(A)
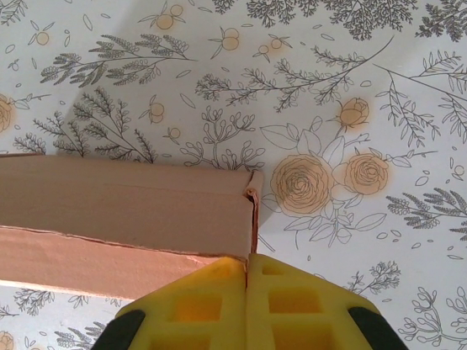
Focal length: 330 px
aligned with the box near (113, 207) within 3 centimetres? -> Nope.
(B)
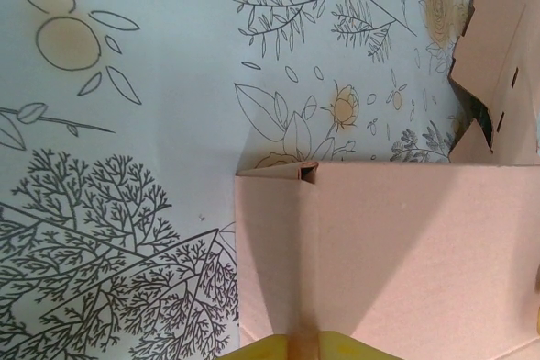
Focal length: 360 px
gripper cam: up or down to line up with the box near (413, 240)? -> up
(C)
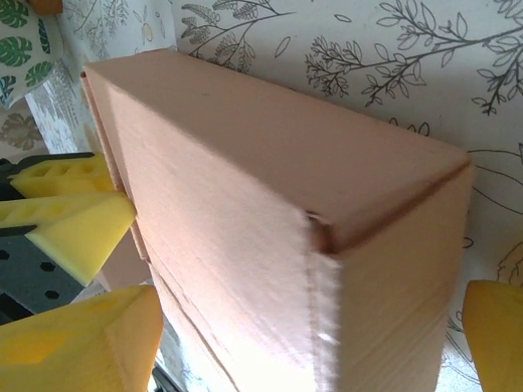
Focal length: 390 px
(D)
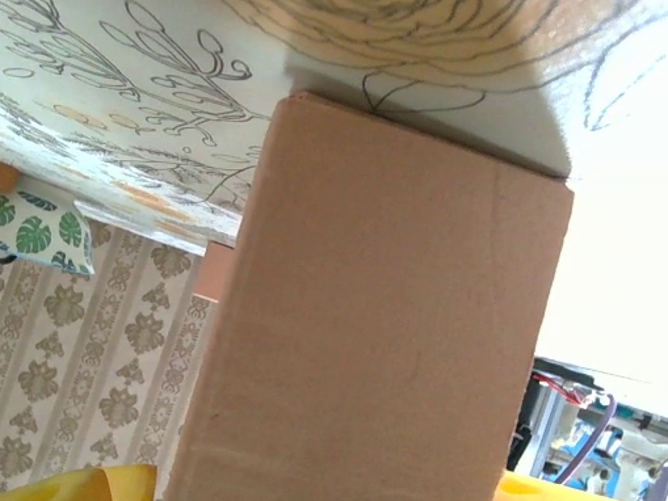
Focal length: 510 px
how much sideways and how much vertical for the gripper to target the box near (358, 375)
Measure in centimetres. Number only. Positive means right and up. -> [1.0, 3.4]
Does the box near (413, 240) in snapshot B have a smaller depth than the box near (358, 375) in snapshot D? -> Nope.
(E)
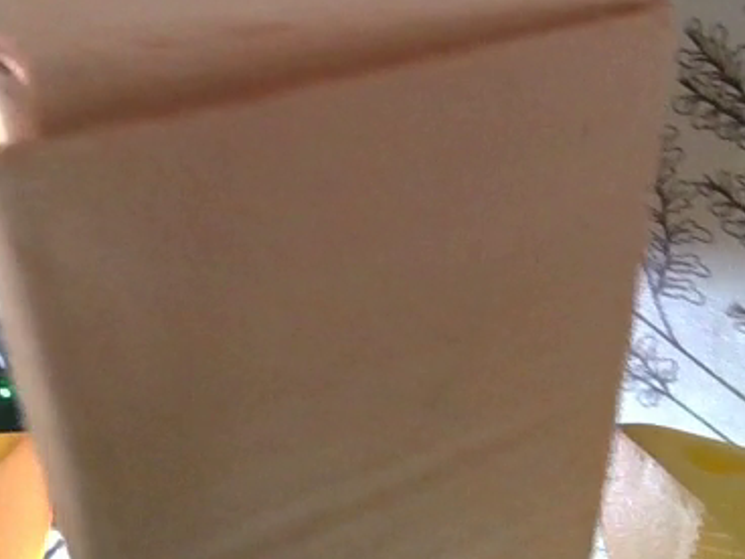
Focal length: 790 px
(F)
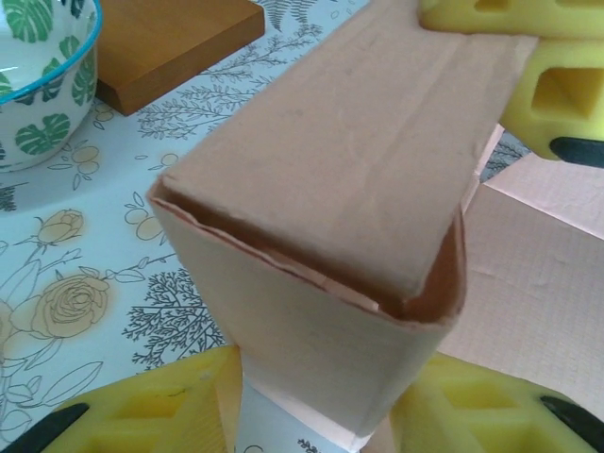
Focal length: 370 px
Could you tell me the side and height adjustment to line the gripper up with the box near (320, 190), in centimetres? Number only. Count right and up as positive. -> [0.0, 5.6]
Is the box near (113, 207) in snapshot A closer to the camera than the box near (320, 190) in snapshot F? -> Nope.
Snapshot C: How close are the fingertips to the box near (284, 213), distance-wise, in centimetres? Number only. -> 3.3
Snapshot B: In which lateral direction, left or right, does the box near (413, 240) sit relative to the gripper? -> right
